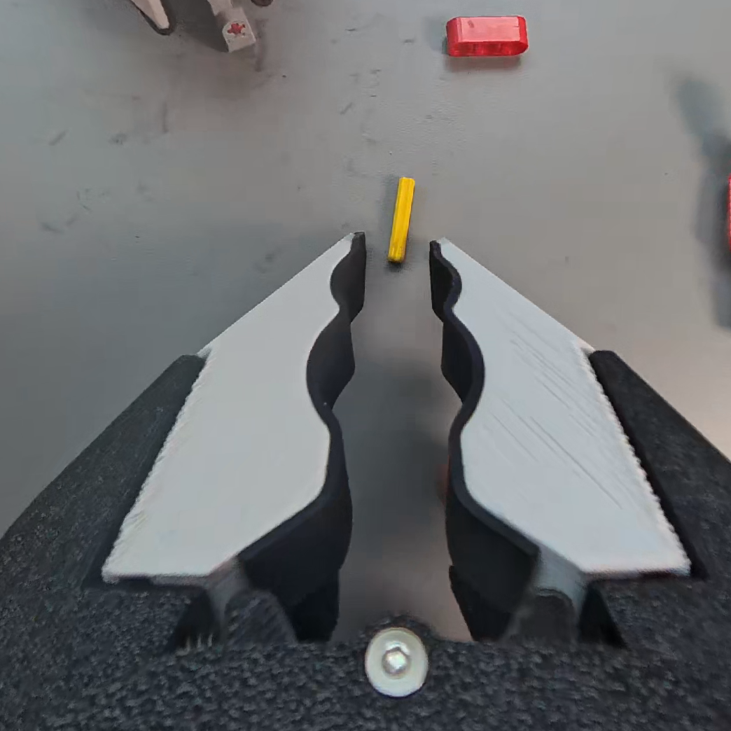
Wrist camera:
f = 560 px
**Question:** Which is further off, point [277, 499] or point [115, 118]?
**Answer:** point [115, 118]

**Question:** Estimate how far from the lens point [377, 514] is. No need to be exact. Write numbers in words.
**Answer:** six inches

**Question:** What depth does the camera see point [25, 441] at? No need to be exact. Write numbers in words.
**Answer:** six inches

